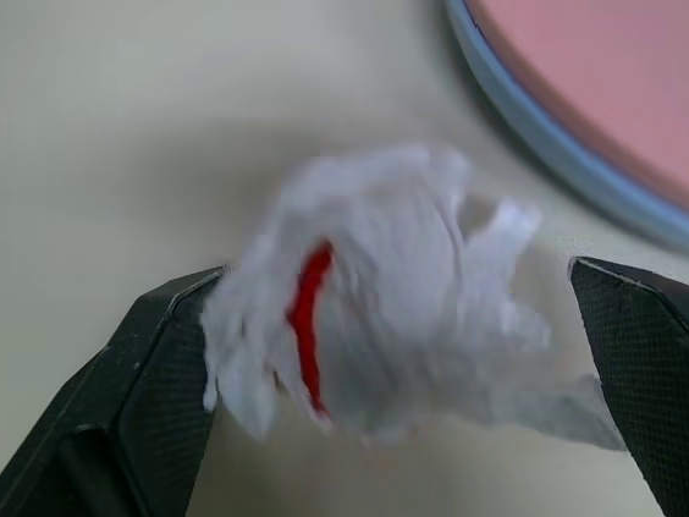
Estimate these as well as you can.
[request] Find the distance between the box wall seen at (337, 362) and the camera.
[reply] Can't see any box wall
[request] What's the spatial distance between pixel (442, 320) and pixel (359, 367)?
[reply] ~16 millimeters
